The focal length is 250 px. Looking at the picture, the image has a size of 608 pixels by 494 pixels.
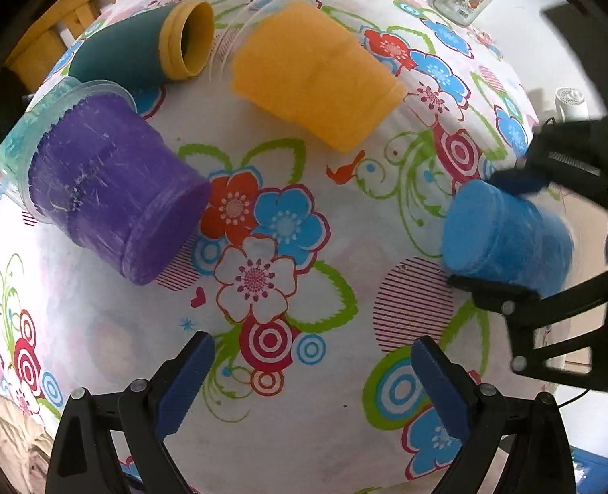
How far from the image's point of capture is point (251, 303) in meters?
0.117

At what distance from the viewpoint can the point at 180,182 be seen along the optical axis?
3.01 inches

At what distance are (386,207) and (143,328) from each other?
15.1 cm

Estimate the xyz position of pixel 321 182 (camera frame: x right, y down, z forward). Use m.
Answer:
(0.009, -0.035, 0.132)

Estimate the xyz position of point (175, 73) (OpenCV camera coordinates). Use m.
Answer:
(-0.081, -0.112, 0.111)

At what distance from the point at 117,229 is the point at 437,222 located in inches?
6.47

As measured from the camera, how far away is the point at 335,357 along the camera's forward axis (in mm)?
118

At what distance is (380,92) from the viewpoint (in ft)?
0.295

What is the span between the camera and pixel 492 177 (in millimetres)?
116

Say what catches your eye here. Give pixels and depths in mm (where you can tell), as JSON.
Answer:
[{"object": "blue cup", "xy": [505, 237], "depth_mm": 91}, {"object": "yellow cup", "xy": [320, 77], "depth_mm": 87}, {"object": "purple cup", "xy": [116, 201], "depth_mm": 64}, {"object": "glass jar", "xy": [461, 5]}, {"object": "flowered tablecloth", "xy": [268, 426], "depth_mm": 107}]

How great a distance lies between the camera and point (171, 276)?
113mm

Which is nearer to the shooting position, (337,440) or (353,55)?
(353,55)

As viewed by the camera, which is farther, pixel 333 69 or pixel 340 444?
pixel 340 444

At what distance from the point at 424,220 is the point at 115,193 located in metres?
0.156

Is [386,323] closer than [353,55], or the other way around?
[353,55]

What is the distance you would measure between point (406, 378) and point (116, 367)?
0.173 metres

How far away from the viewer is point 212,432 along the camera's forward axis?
101 mm

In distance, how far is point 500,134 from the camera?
0.561 ft
